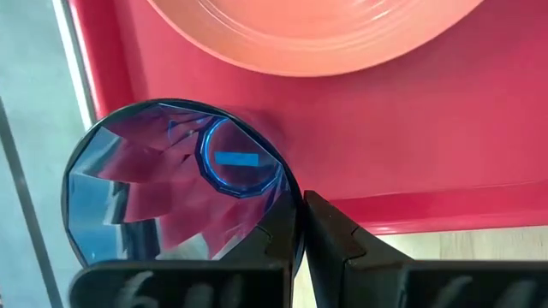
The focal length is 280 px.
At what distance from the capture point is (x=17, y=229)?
140.4cm

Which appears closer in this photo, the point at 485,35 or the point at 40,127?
the point at 485,35

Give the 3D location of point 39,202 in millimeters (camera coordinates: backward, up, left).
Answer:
(-1348, -223, 1162)

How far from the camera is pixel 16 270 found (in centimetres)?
145.6

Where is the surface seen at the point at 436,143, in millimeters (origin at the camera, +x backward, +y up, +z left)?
(-190, 9, -110)

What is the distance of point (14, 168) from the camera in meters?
1.337

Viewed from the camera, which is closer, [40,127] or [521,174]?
[521,174]

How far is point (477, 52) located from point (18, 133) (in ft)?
5.747

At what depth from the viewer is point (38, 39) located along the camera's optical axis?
1.186 metres

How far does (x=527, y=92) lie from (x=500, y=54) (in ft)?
0.099

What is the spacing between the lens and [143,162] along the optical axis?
127mm

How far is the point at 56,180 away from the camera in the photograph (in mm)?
1304

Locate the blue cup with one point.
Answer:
[171,189]

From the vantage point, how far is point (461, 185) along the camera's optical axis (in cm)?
19.2

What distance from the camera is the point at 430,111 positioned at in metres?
0.187

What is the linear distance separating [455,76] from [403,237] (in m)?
0.119

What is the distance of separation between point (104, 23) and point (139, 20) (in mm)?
25

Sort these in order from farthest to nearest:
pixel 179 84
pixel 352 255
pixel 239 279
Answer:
pixel 179 84 → pixel 352 255 → pixel 239 279
